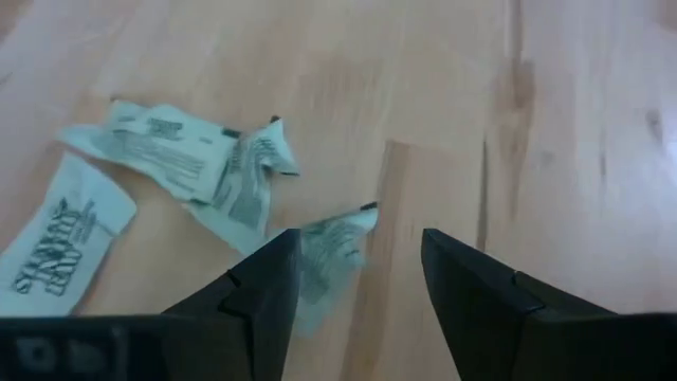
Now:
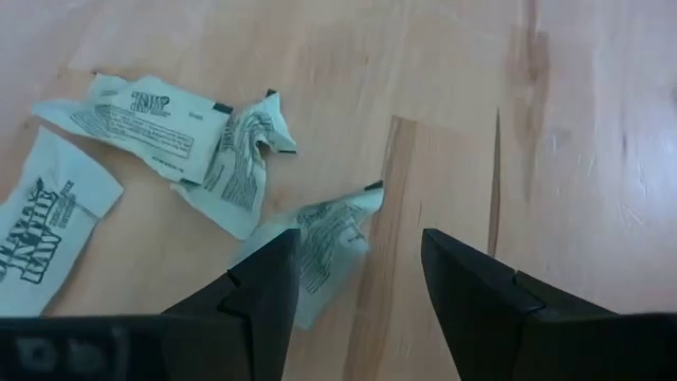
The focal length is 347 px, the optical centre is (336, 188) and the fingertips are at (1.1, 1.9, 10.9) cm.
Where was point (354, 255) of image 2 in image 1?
[351, 269]
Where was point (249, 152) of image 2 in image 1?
[254, 174]
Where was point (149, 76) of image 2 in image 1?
[164, 104]
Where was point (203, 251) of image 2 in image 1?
[211, 266]
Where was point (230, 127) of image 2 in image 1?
[237, 151]
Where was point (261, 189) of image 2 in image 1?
[266, 209]
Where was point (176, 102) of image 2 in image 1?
[188, 127]
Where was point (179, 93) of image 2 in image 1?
[191, 120]
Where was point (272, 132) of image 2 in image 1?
[276, 156]
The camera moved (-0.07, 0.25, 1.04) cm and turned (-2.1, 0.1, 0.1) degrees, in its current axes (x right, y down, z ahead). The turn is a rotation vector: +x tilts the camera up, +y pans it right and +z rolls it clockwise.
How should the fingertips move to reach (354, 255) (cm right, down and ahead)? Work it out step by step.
Same point in image 1: (351, 269)
Lens distortion: small
Corrected for the turn = (351, 269) rotated by (2.1, -0.1, -0.1) degrees = (350, 256)
Parallax in x = 350 − 354 = -4 px, too small to triangulate
Estimated depth ≈ 11.5 cm
Right of the camera = (x − centre x) × depth / focal length = (354 − 336) × 11.5 / 347 = 0.6 cm
Down from the camera = (y − centre y) × depth / focal length = (255 − 188) × 11.5 / 347 = 2.2 cm
Offset = (right, down, depth) − fingertips = (0.6, 2.2, 11.5) − (1.1, 1.9, 10.9) = (-0.5, 0.3, 0.6) cm
Between the fingers? yes
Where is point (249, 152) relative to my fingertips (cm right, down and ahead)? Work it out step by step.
Same point in image 1: (254, 174)
Lens distortion: small
Corrected for the turn = (254, 174) rotated by (2.1, -0.1, -0.1) degrees = (253, 161)
Parallax in y = 161 − 152 = 9 px, too small to triangulate
Estimated depth ≈ 11.7 cm
Right of the camera = (x − centre x) × depth / focal length = (249 − 336) × 11.7 / 347 = -2.9 cm
Down from the camera = (y − centre y) × depth / focal length = (152 − 188) × 11.7 / 347 = -1.2 cm
Offset = (right, down, depth) − fingertips = (-2.9, -1.2, 11.7) − (1.1, 1.9, 10.9) = (-4.0, -3.1, 0.8) cm
Between the fingers? no
